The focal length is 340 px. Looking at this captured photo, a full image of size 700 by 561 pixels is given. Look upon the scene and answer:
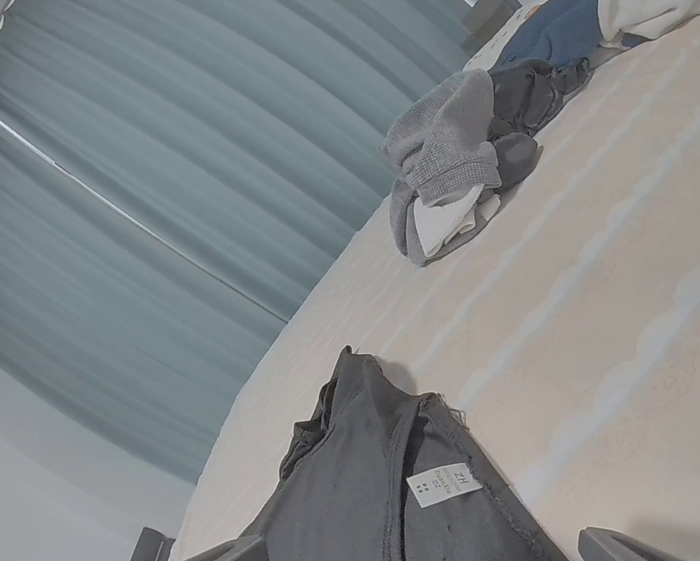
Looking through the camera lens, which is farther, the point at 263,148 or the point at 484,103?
the point at 263,148

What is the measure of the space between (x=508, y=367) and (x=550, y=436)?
0.187 ft

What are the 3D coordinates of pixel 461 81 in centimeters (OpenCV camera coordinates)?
(12.7, -25.2, 39.9)

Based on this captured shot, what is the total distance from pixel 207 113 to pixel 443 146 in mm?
1499

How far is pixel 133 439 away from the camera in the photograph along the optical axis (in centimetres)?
211.1

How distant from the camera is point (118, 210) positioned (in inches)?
63.94

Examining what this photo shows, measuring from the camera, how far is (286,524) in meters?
0.28

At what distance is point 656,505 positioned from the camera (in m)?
0.07

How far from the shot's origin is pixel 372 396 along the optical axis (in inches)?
9.25

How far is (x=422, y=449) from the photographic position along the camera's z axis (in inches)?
7.29

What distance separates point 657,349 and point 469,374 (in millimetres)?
119

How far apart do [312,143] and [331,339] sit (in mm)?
1212

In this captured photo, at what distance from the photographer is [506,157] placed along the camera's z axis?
33.2 cm

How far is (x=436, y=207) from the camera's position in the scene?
0.36 m

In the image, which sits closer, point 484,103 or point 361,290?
point 484,103

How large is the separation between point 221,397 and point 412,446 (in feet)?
6.81

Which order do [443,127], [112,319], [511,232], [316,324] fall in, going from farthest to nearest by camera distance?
[112,319]
[316,324]
[443,127]
[511,232]

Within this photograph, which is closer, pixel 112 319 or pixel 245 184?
pixel 245 184

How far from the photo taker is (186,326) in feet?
6.05

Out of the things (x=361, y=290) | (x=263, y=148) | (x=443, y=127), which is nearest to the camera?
(x=443, y=127)

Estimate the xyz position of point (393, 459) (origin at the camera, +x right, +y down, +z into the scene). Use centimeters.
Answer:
(2.5, 10.8, 19.0)

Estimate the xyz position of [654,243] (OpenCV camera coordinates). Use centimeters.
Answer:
(15.4, -2.9, 13.8)

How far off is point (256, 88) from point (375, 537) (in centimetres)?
169.1
